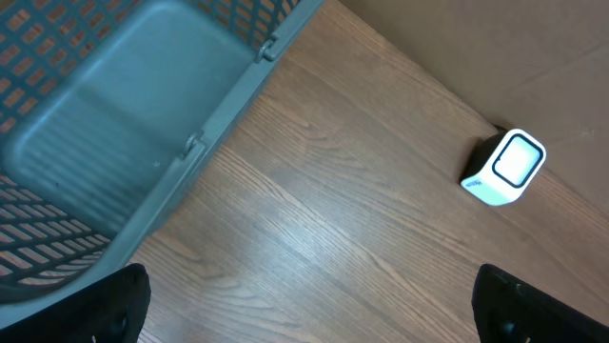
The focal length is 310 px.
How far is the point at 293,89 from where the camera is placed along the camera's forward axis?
56.0 centimetres

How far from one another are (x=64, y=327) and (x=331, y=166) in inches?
19.46

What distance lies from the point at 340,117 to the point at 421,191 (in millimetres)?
207

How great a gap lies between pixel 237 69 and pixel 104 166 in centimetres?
25.7

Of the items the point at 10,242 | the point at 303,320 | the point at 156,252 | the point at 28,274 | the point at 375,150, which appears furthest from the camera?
the point at 375,150

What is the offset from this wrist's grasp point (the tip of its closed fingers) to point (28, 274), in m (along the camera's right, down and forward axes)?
(-0.211, 0.044, 0.138)

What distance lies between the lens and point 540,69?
0.51m

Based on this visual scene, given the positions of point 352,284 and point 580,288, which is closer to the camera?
point 352,284

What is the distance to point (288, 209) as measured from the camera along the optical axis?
516 millimetres

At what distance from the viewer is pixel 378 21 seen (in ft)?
2.03

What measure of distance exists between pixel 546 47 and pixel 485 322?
56.6 cm

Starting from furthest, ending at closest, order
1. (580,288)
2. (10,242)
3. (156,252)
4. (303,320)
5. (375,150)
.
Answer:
(580,288) > (375,150) > (303,320) > (156,252) > (10,242)

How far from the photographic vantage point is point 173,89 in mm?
497

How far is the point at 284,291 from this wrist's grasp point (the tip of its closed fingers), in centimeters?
42.4

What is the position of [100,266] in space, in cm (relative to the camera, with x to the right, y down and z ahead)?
(-13.5, 6.1, 20.1)

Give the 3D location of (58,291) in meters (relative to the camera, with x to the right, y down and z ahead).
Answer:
(-0.155, 0.074, 0.191)

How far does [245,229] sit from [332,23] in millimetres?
427

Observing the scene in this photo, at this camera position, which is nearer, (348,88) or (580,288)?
(348,88)

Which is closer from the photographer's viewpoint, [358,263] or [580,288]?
[358,263]

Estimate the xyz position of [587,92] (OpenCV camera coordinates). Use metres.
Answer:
(0.457, -0.130, 0.497)

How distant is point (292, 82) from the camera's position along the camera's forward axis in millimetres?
562

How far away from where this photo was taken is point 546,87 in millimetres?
527

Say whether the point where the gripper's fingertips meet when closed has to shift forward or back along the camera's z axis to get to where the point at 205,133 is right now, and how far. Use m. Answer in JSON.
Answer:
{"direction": "forward", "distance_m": 0.145}

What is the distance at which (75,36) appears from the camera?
423 millimetres

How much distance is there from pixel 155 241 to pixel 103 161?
141 mm

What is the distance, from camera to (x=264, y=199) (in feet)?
1.67

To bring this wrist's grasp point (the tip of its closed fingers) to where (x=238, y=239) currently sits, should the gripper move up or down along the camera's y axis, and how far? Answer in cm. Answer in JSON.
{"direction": "down", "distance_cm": 7.2}
